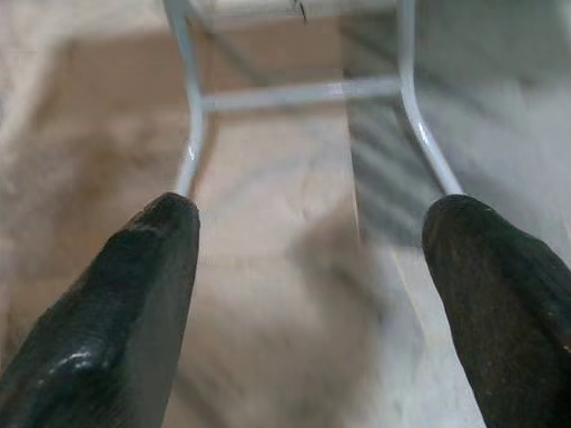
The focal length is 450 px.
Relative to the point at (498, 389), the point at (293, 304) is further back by 65.0 centimeters.
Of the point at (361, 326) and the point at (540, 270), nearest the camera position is the point at (540, 270).
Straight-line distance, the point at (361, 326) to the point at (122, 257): 65.7 centimeters.
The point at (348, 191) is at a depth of 78.6 centimeters.
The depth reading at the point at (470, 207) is 8.9 centimeters.
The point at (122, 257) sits 6.9 centimeters from the camera.
